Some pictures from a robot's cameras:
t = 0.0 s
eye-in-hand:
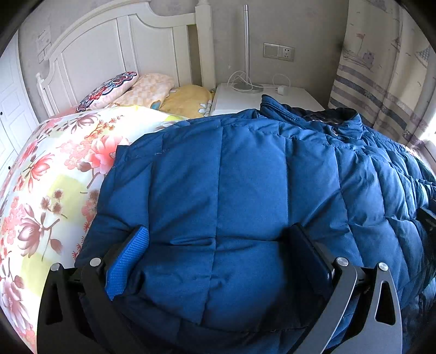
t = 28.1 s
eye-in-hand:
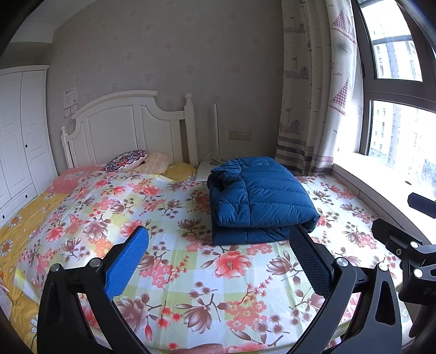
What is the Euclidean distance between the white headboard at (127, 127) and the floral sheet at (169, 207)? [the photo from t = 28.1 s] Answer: Roughly 107.2 cm.
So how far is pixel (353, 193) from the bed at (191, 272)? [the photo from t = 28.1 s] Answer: Roughly 65.4 cm.
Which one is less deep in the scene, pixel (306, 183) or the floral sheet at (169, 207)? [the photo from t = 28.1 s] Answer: It's the floral sheet at (169, 207).
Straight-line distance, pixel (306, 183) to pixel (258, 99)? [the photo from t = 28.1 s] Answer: Estimated: 86.7 cm.
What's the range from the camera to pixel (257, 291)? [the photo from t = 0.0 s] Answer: It's roughly 7.3 cm from the lens.
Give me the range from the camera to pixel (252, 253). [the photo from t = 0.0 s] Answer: Roughly 8.8 cm.
